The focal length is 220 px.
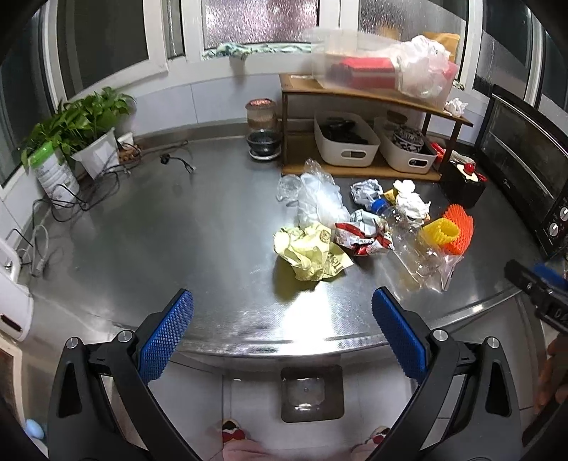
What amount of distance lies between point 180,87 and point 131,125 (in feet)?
0.762

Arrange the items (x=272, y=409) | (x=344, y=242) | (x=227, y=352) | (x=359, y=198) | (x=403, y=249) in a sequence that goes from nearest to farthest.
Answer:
(x=227, y=352) → (x=344, y=242) → (x=403, y=249) → (x=359, y=198) → (x=272, y=409)

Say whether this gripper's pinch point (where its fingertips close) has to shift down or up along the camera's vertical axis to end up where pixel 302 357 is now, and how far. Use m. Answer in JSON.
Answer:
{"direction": "down", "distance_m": 0.127}

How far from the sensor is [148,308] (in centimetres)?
26.8

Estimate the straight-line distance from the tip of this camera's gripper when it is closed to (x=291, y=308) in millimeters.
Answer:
165

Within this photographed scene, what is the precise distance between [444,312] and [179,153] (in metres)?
0.732

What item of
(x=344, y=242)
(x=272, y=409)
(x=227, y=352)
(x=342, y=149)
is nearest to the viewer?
(x=227, y=352)

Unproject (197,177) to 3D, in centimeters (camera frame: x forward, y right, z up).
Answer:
(47.6, -20.3, 12.1)

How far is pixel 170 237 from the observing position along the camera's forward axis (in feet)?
1.178

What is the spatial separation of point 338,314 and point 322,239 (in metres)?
0.108

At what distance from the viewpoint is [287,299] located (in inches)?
11.29

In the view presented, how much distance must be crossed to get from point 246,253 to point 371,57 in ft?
1.446

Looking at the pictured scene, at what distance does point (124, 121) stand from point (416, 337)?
2.804 ft

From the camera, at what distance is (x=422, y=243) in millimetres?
312

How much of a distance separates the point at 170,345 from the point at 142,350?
0.066 feet

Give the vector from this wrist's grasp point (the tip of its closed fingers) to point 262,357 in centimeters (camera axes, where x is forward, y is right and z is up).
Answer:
(10.5, -2.7, -12.4)

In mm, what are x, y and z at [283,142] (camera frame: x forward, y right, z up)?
(463, -3, 193)

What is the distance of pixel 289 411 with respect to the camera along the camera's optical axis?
510mm

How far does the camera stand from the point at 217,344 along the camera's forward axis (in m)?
0.242

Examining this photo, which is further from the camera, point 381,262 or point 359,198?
point 359,198

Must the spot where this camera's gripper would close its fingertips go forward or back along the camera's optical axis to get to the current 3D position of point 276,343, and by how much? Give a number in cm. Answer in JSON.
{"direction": "forward", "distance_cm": 11.7}

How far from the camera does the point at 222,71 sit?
471 millimetres

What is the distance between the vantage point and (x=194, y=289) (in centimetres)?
29.4

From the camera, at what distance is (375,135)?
18.59 inches

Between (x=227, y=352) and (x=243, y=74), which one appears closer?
(x=227, y=352)

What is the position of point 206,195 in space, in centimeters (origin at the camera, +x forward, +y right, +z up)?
(43.1, -16.1, 7.0)
